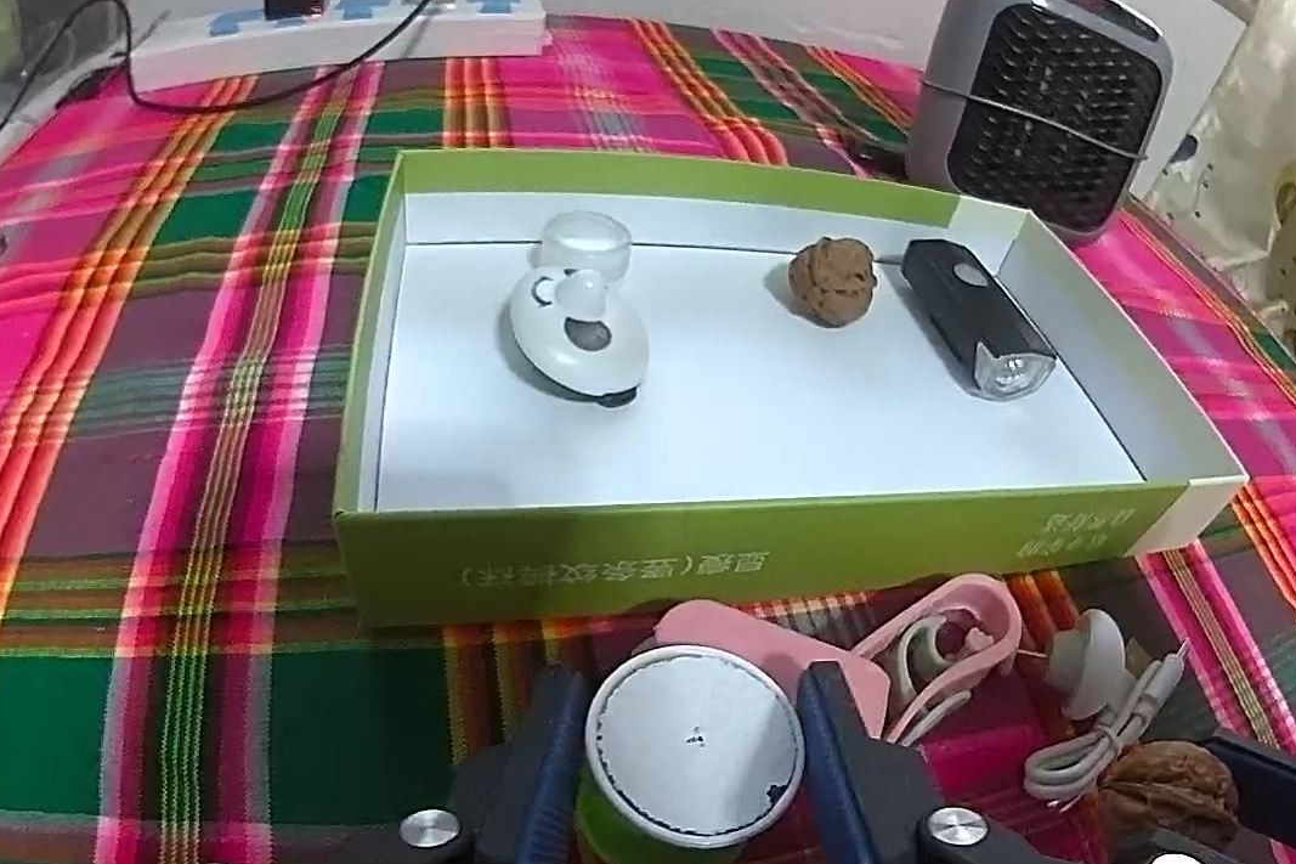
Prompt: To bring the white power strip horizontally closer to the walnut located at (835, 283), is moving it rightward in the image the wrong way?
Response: No.

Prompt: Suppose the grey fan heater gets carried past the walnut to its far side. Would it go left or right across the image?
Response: Left.

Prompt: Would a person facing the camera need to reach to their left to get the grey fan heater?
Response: Yes.

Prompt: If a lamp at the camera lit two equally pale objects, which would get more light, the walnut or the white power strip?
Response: The walnut.

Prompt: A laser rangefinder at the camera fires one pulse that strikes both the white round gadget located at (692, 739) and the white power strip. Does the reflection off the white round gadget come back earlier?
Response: Yes.

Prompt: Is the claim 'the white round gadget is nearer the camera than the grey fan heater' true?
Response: Yes.

